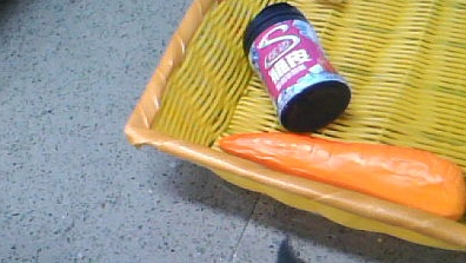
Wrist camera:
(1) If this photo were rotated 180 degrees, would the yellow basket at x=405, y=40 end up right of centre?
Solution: no
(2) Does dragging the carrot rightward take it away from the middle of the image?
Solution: yes
